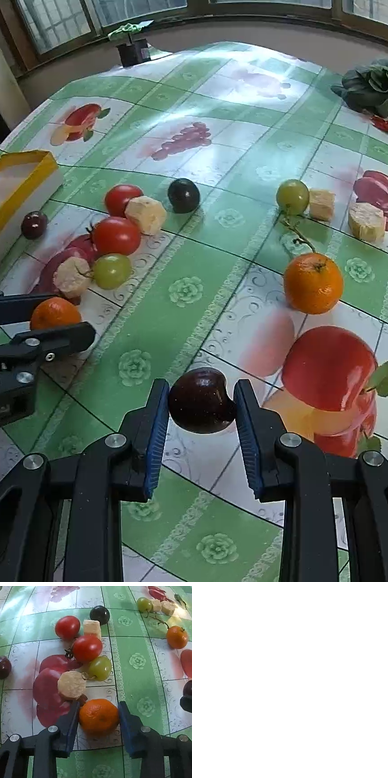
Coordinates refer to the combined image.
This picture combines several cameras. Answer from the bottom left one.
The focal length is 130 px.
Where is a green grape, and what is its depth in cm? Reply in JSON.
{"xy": [100, 668], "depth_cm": 13.3}
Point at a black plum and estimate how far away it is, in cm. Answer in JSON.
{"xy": [99, 614], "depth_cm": 16.2}
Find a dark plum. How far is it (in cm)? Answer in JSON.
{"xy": [1, 667], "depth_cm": 12.3}
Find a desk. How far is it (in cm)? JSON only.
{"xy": [133, 661], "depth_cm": 16.1}
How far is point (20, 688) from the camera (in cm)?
13.5
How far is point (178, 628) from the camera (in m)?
0.157
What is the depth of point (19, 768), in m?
0.048
